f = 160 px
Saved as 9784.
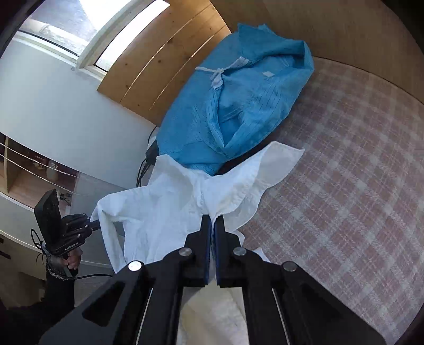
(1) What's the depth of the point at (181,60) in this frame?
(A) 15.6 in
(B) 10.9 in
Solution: A
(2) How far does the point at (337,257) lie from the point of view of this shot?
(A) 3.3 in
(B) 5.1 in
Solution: B
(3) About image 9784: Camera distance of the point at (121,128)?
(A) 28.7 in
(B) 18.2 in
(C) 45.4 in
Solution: B
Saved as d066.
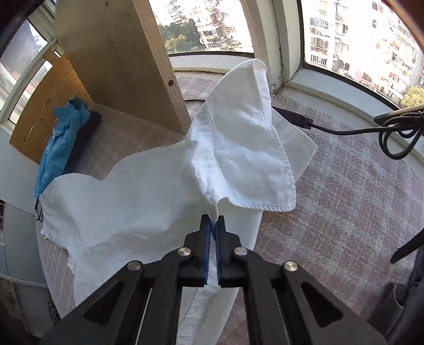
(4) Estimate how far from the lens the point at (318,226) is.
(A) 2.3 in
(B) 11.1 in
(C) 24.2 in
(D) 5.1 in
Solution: D
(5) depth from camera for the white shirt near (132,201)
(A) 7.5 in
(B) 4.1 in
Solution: A
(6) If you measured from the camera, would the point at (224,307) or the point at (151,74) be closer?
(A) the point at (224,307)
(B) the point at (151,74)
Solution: A
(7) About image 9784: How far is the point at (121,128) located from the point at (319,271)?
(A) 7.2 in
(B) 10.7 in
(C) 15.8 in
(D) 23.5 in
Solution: D
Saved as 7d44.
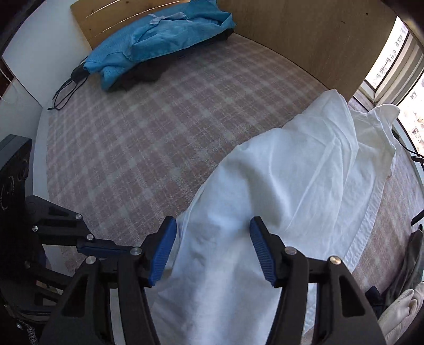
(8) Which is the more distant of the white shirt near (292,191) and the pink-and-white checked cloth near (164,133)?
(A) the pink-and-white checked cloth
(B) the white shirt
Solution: A
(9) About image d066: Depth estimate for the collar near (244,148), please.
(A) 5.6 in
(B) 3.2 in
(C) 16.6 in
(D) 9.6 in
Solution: A
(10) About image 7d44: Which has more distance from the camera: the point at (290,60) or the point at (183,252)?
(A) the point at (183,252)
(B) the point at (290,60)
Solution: B
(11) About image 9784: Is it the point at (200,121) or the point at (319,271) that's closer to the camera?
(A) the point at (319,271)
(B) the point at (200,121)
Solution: A
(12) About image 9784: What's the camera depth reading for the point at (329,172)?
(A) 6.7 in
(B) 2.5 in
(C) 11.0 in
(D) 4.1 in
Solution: A
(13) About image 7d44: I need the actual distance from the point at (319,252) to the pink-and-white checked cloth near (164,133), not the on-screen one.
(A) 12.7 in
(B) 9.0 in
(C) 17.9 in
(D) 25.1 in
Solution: B
